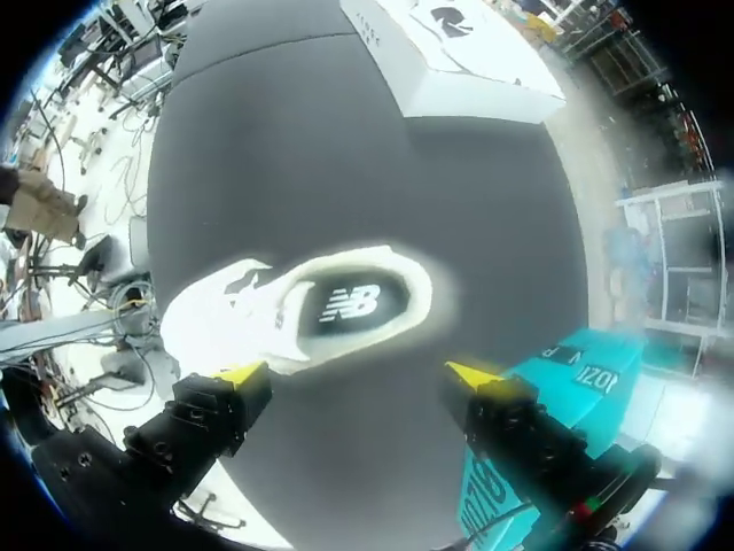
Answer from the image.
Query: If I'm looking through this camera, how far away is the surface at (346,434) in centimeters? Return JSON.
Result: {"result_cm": 27.1}
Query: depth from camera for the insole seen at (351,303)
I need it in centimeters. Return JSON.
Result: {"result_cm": 22.0}
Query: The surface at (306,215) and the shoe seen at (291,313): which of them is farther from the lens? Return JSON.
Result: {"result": "surface at (306,215)"}
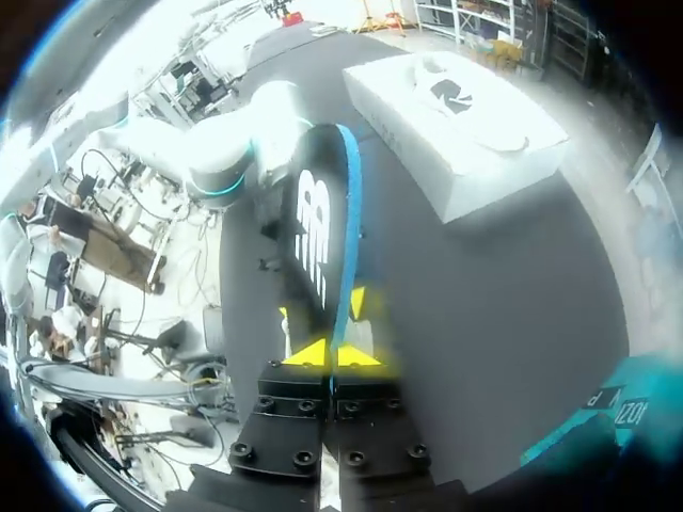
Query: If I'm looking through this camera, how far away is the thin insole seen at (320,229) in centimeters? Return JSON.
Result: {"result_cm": 11.6}
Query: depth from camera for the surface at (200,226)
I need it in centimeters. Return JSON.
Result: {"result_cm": 165.2}
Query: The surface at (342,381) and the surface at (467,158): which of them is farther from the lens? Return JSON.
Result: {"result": "surface at (467,158)"}
